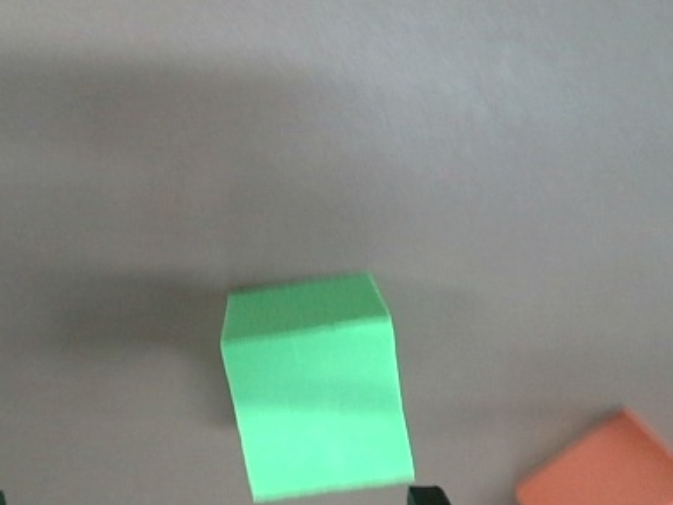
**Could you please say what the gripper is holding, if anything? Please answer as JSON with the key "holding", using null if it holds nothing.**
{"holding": null}

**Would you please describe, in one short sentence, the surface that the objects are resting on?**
The objects are resting on a plain, grey surface.

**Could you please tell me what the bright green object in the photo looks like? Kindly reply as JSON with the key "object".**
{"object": "block"}

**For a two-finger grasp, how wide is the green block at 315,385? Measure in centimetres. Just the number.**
5.9

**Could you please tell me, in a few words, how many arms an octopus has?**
Eight arms.

